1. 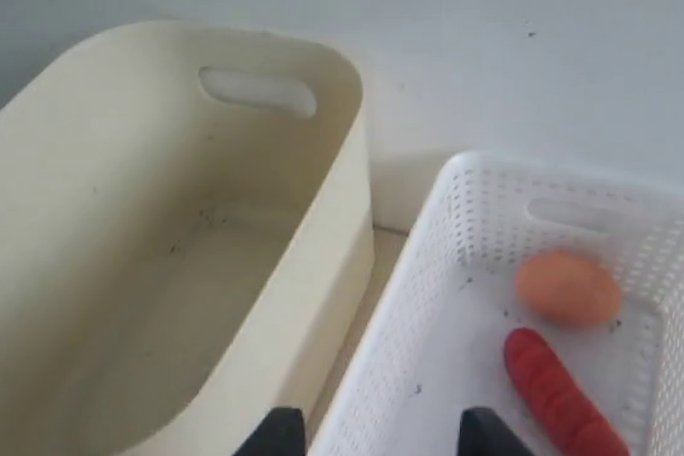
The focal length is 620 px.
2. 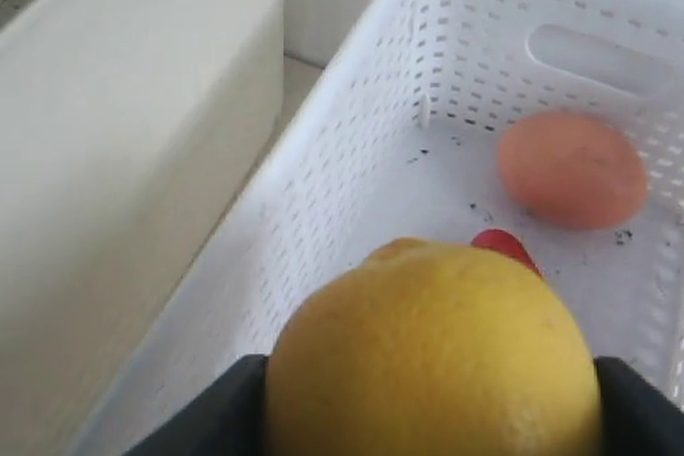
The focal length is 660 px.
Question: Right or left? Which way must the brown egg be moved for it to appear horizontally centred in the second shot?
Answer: Left.

